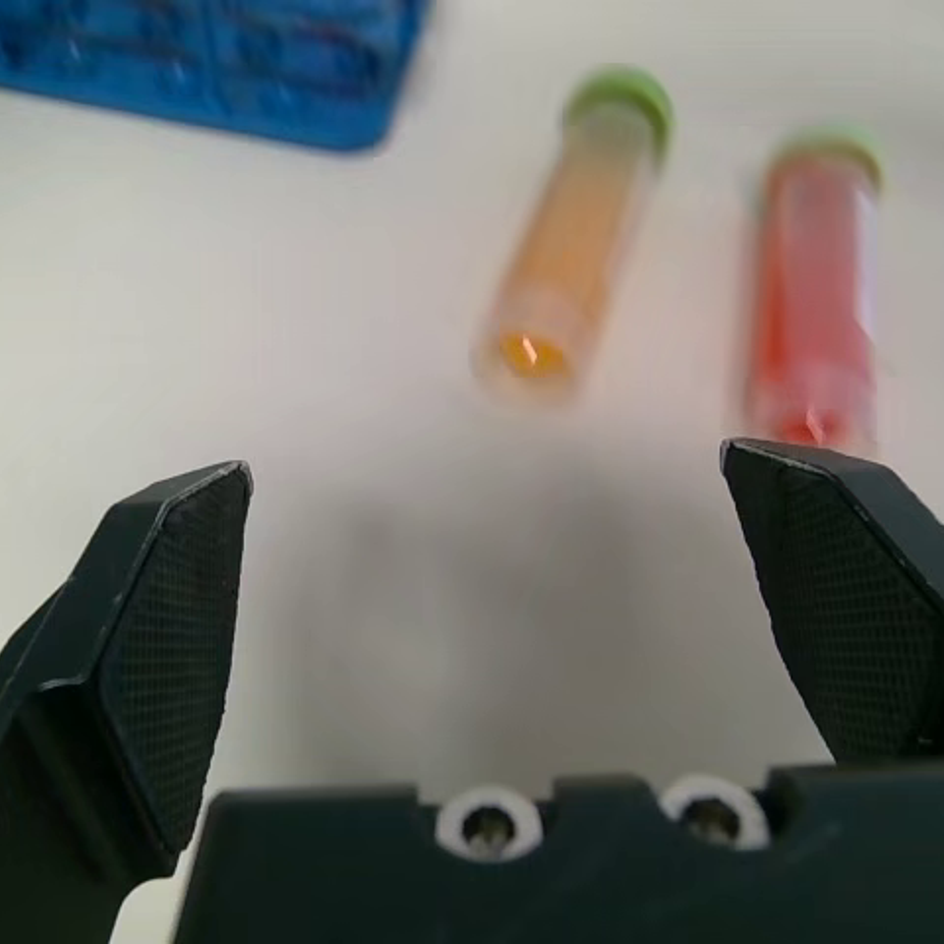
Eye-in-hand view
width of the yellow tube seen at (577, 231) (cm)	2.9
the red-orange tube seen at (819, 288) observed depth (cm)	19.9
